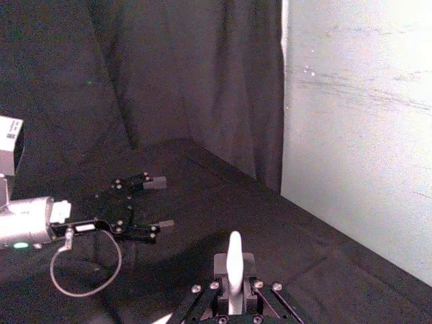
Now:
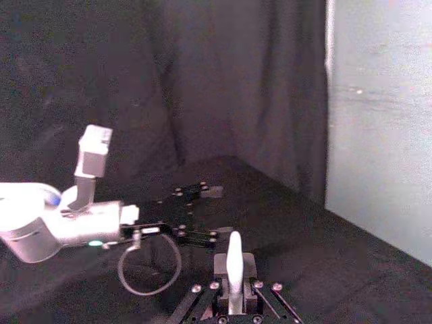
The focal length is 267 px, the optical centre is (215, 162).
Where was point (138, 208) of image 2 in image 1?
[70, 204]
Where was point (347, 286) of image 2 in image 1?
[291, 272]
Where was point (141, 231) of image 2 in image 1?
[74, 229]
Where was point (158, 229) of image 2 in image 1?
[93, 226]
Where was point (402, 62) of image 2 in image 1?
[352, 45]
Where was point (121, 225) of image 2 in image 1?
[50, 224]
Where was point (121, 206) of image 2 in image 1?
[50, 203]
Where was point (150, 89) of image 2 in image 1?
[93, 67]
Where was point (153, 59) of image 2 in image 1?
[95, 33]
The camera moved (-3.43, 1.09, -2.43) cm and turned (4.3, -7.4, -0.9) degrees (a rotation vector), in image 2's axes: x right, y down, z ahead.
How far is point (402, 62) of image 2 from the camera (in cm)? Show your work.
In image 1: (352, 45)
Lens distortion: small
With the camera's turn undone = (352, 45) rotated by (-4.3, 7.4, 0.9) degrees = (396, 63)
Shift in x = 396 - 402 = -6 px, too small to triangulate
Depth ~ 62.2 cm
